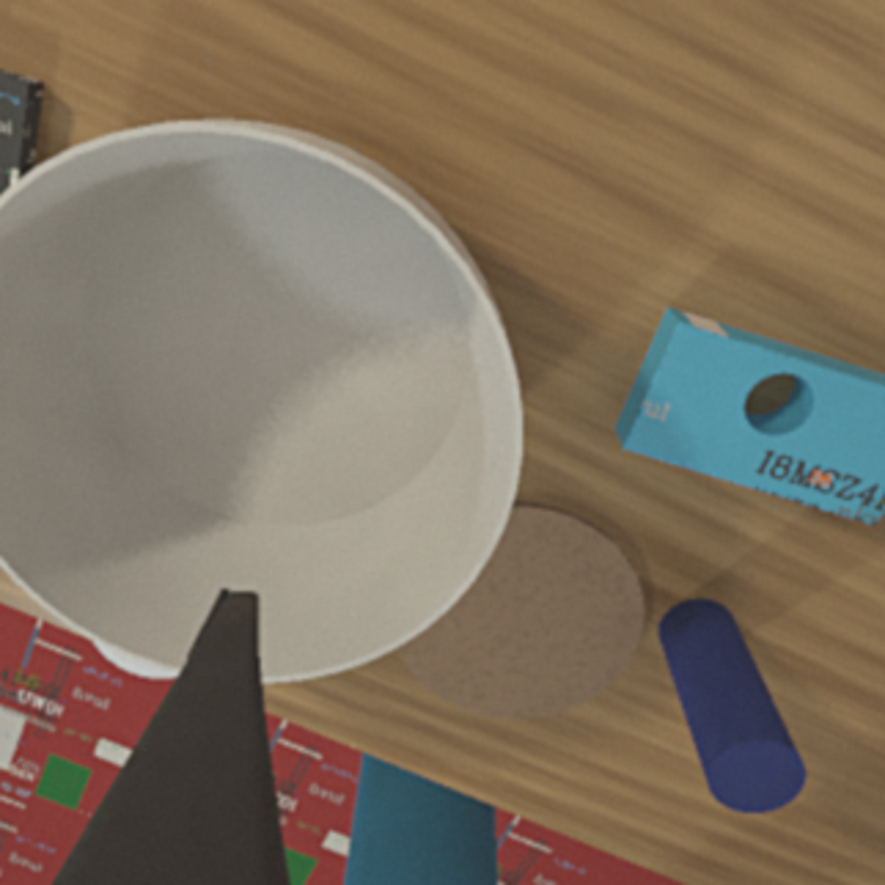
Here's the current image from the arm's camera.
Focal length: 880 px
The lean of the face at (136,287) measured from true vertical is 90°.
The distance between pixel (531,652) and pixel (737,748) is 92mm.
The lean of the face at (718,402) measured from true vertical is 90°.
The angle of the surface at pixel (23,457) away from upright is 7°.
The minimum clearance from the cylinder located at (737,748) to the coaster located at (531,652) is 7mm.
